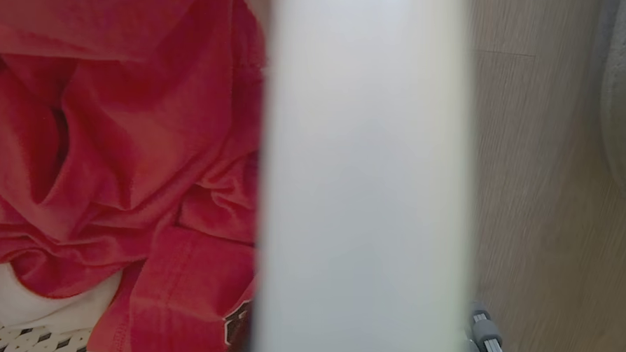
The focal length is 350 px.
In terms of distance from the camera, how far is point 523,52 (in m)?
0.31

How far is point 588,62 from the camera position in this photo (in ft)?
0.99

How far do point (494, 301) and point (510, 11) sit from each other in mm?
312

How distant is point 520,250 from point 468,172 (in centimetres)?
11.3

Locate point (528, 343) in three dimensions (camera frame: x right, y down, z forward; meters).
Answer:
(0.254, 0.198, 0.403)

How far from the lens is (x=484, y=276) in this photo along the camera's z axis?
1.274ft

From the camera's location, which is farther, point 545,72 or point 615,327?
point 615,327

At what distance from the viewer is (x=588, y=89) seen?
1.011ft

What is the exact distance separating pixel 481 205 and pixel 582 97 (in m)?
0.14

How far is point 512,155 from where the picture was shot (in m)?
0.34

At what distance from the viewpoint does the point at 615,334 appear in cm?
38.4

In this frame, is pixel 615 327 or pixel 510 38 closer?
pixel 510 38

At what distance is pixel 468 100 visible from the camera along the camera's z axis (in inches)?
13.10

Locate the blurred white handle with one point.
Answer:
[363, 153]

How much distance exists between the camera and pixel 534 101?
32.1 cm

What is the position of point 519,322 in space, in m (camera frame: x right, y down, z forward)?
(0.239, 0.170, 0.397)

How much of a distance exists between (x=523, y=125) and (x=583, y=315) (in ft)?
0.79
